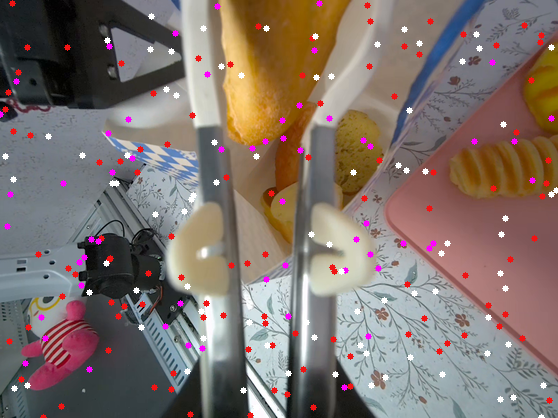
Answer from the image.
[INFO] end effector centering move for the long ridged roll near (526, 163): 30 centimetres right, 1 centimetre up.
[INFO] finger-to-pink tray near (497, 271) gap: 33 centimetres.
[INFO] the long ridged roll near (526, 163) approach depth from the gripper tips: 19 centimetres.
